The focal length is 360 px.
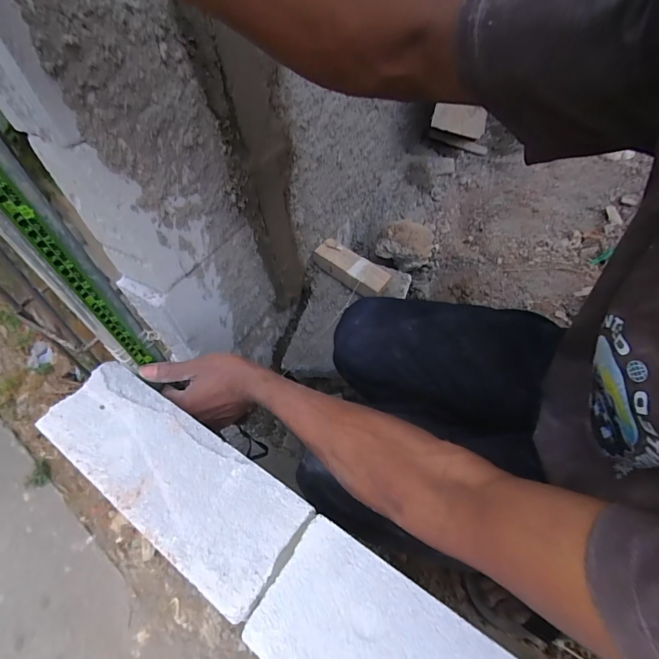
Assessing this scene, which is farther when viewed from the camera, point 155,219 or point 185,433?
point 155,219

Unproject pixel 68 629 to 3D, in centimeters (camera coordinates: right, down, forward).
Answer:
(-92.2, 106.1, 128.1)

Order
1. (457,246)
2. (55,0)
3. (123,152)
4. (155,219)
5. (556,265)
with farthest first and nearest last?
(457,246) → (556,265) → (155,219) → (123,152) → (55,0)

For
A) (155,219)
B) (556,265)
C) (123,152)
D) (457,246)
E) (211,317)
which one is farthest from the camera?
(457,246)

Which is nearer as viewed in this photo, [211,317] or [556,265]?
[211,317]

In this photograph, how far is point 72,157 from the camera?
35.5 centimetres

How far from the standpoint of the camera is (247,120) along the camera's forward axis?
0.49 m

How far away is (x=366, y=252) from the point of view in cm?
93.2

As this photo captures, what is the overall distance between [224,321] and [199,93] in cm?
33.6

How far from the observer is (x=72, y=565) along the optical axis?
139.6 cm

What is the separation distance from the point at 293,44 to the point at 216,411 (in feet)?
1.23

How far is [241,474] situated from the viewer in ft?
1.10

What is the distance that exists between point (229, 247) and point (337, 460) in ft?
1.25

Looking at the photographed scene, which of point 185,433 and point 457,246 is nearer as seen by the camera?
point 185,433

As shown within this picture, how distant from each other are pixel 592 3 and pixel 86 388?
20.81 inches

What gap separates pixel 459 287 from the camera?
764mm

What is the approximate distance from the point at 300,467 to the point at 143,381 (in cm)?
21.0

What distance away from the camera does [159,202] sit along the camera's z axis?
0.44 metres

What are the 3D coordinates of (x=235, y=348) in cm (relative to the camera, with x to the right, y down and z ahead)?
(-18.4, 3.6, 70.5)

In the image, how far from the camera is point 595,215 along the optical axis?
80.1 cm

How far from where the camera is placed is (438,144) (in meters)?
1.05

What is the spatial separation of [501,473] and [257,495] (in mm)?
204

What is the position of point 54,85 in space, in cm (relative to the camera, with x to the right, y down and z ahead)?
(-23.8, -21.1, 31.3)
